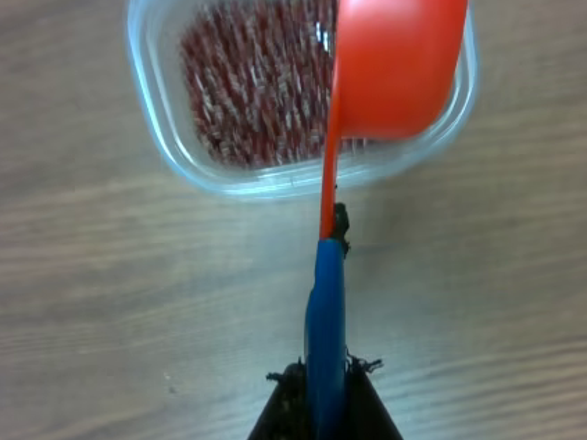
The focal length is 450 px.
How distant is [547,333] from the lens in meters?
0.293

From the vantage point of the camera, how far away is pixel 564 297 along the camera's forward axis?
0.288 m

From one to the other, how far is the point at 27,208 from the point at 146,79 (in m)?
0.157

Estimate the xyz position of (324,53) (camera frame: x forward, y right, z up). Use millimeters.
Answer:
(248, 17, 92)

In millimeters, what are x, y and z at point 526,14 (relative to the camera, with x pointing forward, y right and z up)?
(260, 141, 125)

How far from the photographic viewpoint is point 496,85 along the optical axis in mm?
269

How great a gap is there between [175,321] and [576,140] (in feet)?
0.958

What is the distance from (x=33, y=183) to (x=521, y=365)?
352 millimetres

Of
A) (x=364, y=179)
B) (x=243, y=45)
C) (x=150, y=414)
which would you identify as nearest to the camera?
(x=243, y=45)

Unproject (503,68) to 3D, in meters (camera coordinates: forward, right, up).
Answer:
(0.267, 0.130, 0.094)

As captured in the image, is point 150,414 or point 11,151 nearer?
point 11,151

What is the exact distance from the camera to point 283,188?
9.13 inches

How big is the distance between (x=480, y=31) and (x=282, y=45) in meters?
0.123

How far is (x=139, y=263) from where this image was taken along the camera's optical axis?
0.316 metres

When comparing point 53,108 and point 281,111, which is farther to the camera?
point 53,108

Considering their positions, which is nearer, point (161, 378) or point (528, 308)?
point (528, 308)

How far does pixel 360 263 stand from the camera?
0.299 m

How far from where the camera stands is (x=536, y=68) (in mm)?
265

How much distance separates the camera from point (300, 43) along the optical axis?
24.7 cm

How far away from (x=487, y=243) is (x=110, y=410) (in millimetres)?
294

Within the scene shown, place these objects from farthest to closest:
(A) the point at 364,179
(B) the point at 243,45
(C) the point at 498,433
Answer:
1. (C) the point at 498,433
2. (A) the point at 364,179
3. (B) the point at 243,45

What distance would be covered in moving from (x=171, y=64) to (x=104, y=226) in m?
0.129

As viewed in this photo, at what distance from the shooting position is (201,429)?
1.100 ft
